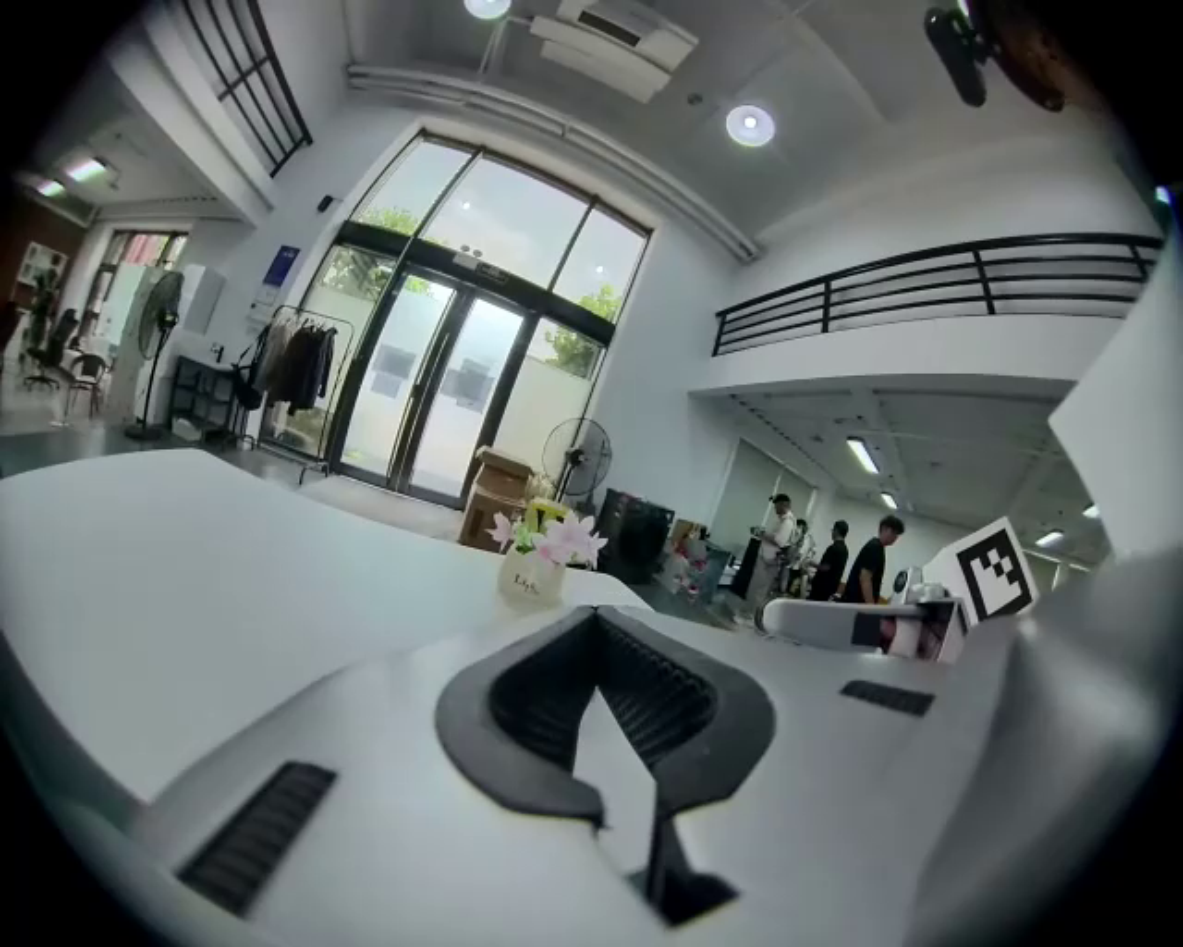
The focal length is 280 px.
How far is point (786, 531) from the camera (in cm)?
349.1
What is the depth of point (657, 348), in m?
3.26
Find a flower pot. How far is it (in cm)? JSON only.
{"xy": [536, 583], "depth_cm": 47.3}
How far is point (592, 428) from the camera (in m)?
3.13
